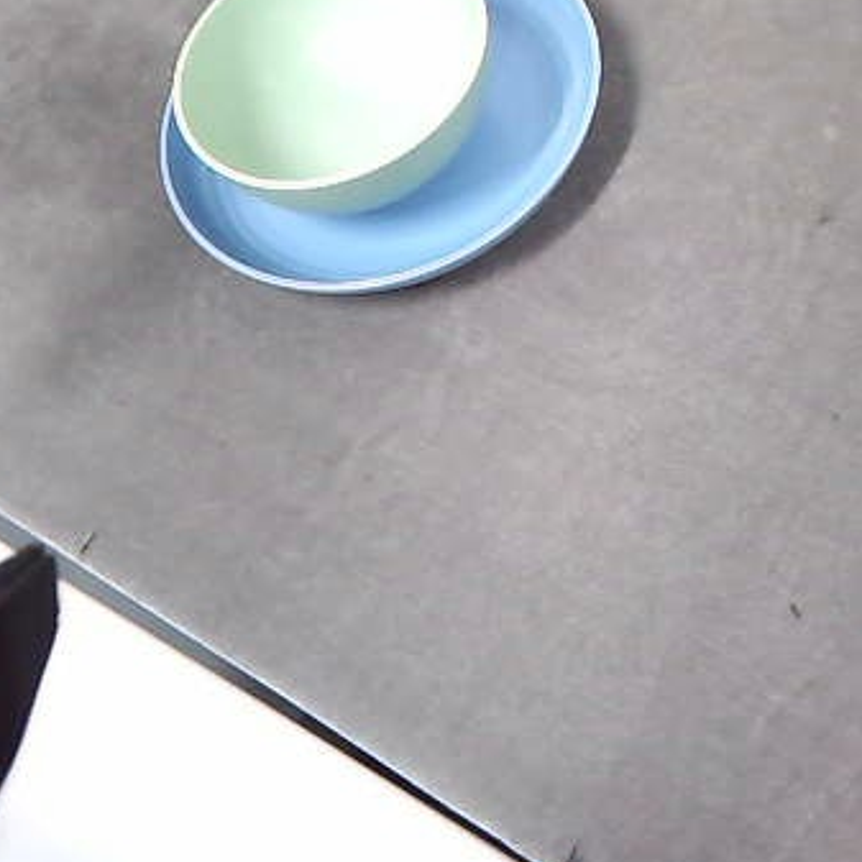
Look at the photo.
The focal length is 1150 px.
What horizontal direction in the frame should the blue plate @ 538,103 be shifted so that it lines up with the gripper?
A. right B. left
B.
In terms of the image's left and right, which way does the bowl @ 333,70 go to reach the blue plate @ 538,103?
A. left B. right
B.
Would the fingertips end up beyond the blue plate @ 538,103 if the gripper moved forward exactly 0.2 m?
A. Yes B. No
B.
